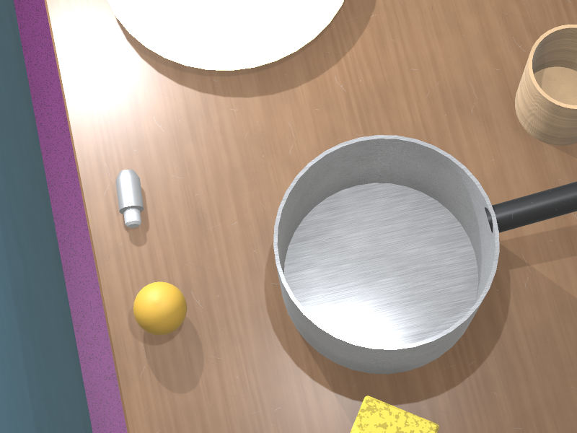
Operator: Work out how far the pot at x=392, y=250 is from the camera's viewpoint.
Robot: 107.6 centimetres.
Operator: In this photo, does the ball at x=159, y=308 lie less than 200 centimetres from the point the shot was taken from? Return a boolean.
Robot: True
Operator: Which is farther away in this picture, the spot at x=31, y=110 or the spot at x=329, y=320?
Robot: The spot at x=31, y=110.
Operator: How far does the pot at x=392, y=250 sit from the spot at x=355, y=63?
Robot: 17.3 centimetres.
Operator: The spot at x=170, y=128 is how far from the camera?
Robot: 112.0 centimetres.
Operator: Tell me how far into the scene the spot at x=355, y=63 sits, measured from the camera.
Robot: 113.6 centimetres.
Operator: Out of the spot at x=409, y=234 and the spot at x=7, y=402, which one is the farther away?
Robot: The spot at x=7, y=402.
